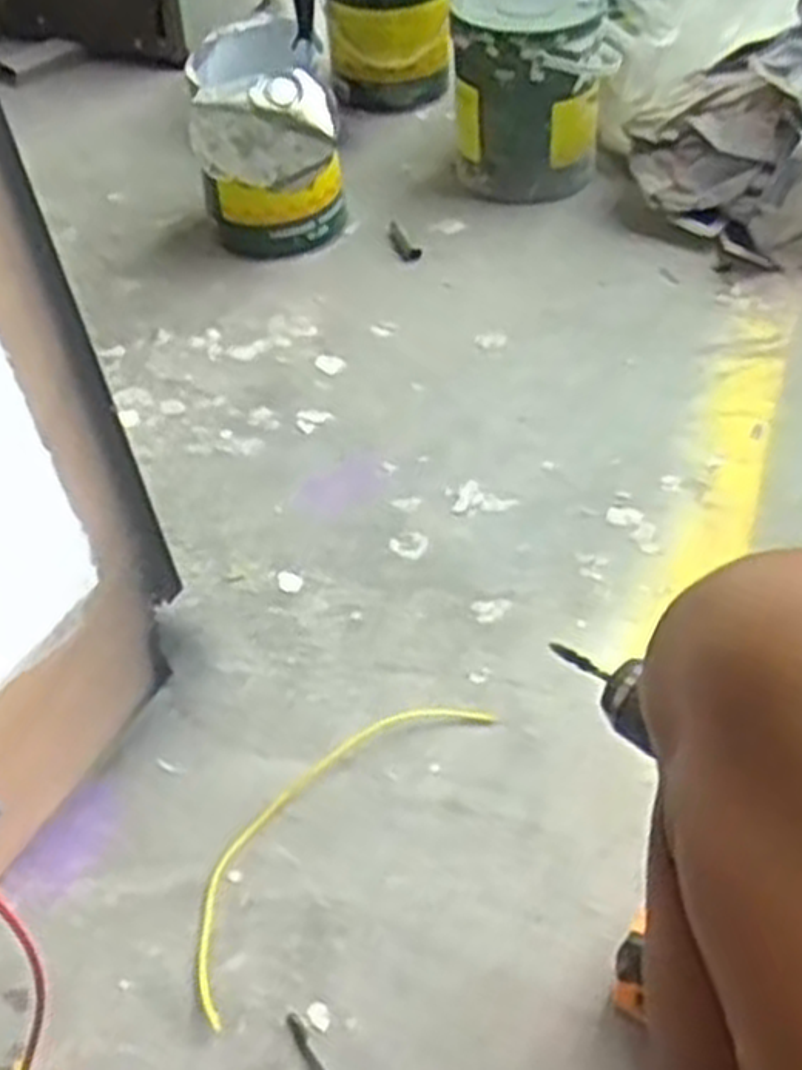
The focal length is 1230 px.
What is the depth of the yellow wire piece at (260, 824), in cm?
81.3
